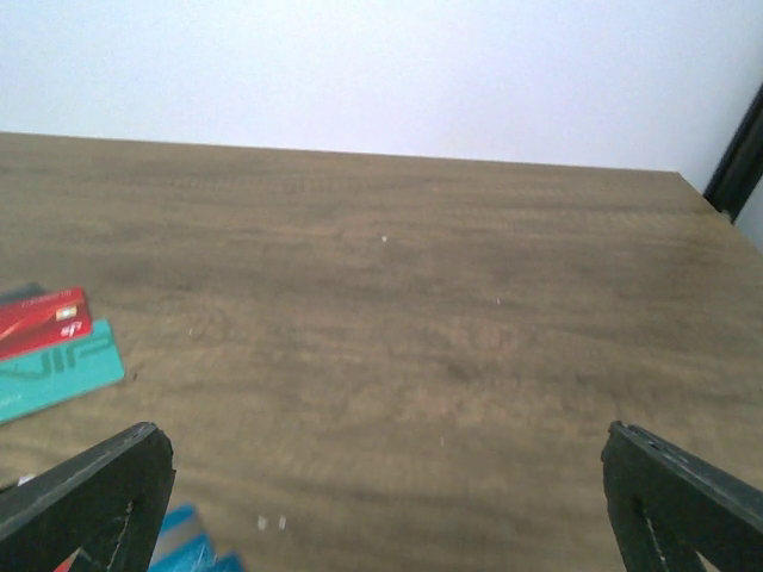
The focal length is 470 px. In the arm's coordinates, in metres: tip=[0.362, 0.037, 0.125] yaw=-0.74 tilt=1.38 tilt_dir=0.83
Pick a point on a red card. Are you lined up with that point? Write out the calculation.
Red card: at (43, 321)
Going straight down, the gripper lands: below the image
Gap right in the image ≈ -0.203 m
Gap up in the image ≈ 0.153 m
Image right, in the arm's axes = (cos(yaw), sin(yaw)) = (cos(-0.74), sin(-0.74)) = (0.738, -0.674)
Image up, in the arm's axes = (-sin(yaw), cos(yaw)) = (0.674, 0.738)
Move = gap right * image right + gap up * image up = -0.203 * (0.738, -0.674) + 0.153 * (0.674, 0.738) = (-0.047, 0.250) m
Goal = tip + move = (0.362, 0.037) + (-0.047, 0.250) = (0.315, 0.287) m
Distance to move = sqrt((-0.047)^2 + 0.250^2) = 0.254 m
Lined up (within 0.02 m)? 0.254 >= 0.02, so no
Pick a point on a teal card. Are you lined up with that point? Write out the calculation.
Teal card: at (49, 375)
Going straight down, the gripper lands: below the image
Gap right in the image ≈ -0.177 m
Gap up in the image ≈ 0.112 m
Image right, in the arm's axes = (cos(yaw), sin(yaw)) = (cos(-0.74), sin(-0.74)) = (0.738, -0.674)
Image up, in the arm's axes = (-sin(yaw), cos(yaw)) = (0.674, 0.738)
Move = gap right * image right + gap up * image up = -0.177 * (0.738, -0.674) + 0.112 * (0.674, 0.738) = (-0.055, 0.202) m
Goal = tip + move = (0.362, 0.037) + (-0.055, 0.202) = (0.307, 0.239) m
Distance to move = sqrt((-0.055)^2 + 0.202^2) = 0.209 m
Lined up (within 0.02 m)? 0.209 >= 0.02, so no
